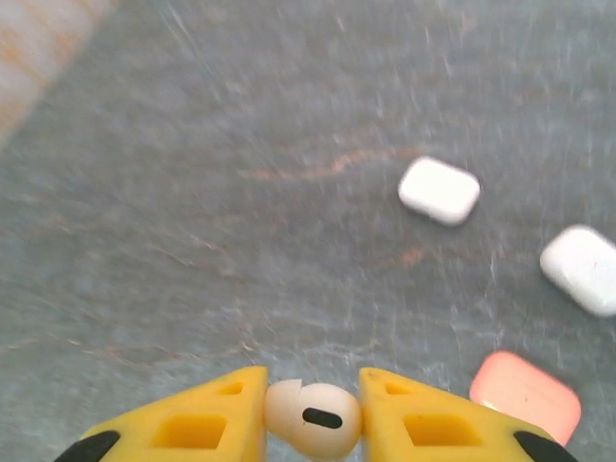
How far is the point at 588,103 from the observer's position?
1.133 feet

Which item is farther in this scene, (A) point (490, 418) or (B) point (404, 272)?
(B) point (404, 272)

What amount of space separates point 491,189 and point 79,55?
575mm

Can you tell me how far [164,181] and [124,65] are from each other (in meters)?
0.220

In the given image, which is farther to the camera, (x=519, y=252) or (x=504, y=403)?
(x=519, y=252)

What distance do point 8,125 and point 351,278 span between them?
59.5 centimetres

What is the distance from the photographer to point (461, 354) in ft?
0.943

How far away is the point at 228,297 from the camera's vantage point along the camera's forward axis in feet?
1.165

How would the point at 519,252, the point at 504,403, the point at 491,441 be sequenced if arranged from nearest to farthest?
the point at 491,441 → the point at 504,403 → the point at 519,252

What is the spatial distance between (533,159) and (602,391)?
18.0 centimetres

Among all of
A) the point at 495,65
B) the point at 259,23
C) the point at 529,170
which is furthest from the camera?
the point at 259,23

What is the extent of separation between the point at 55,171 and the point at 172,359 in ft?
0.963

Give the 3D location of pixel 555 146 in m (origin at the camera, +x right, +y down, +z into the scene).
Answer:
(0.205, -0.070, 0.336)

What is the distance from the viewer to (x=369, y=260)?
336mm

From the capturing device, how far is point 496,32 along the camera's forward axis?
15.93 inches

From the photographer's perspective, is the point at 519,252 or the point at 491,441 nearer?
the point at 491,441

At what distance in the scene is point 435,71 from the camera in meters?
0.403

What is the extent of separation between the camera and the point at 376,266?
1.090 feet

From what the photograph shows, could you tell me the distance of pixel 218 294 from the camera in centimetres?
35.9

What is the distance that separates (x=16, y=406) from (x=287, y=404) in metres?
0.396

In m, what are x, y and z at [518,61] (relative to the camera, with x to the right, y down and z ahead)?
(0.198, -0.159, 0.382)

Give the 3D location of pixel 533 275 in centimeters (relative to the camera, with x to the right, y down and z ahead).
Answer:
(16.5, 3.2, 29.7)

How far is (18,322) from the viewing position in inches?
15.89
